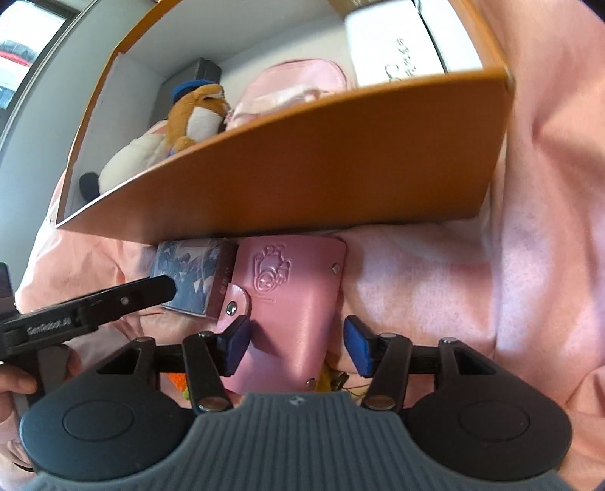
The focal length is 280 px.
In three-dimensional space, how far apart are the white box at column 393, row 45 and the pink leather card holder at column 291, row 313?
[A] 25 centimetres [B] 18 centimetres
B
In three-dimensional space, how far apart are the orange box at column 340, row 159 and the picture box at column 188, row 275?
[A] 16 centimetres [B] 10 centimetres [C] 7 centimetres
A
In three-dimensional space, how far apart are pixel column 63, row 184 and pixel column 390, row 270?
[A] 46 centimetres [B] 27 centimetres
B
In three-dimensional space, how far apart are pixel column 187, row 158 and pixel column 432, row 36?
[A] 5 centimetres [B] 9 centimetres [C] 3 centimetres [D] 16 centimetres
D
